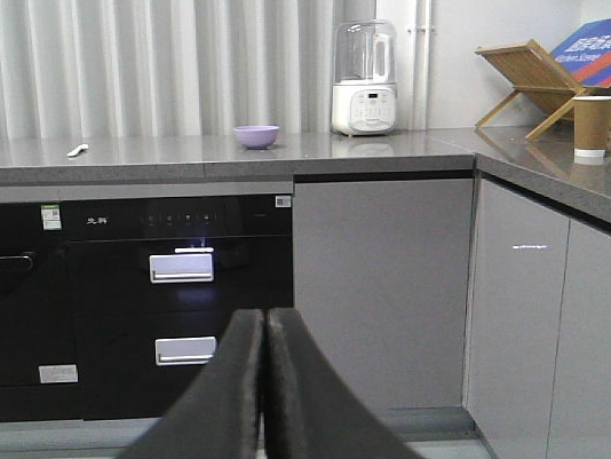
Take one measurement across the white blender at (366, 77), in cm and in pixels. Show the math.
Physical size ≈ 19.8 cm
Edges: (334, 77), (394, 77)
Size in the image = 394 − 334 = 60 px
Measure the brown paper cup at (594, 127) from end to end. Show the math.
Physical size ≈ 12.3 cm
Edges: (594, 96), (594, 156)
Size in the image = 156 − 96 = 60 px
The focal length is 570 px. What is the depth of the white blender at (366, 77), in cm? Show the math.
Distance = focal length × physical size / size in the image = 570 × 19.8 / 60 = 188.1 cm
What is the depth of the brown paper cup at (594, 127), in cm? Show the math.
Distance = focal length × physical size / size in the image = 570 × 12.3 / 60 = 116.8 cm
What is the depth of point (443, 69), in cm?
188.3
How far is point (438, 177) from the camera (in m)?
1.418
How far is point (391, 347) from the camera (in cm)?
153.6
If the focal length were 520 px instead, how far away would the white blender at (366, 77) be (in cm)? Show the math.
Distance = focal length × physical size / size in the image = 520 × 19.8 / 60 = 171.6 cm
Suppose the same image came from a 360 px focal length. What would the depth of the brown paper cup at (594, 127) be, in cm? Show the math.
Distance = focal length × physical size / size in the image = 360 × 12.3 / 60 = 73.8 cm
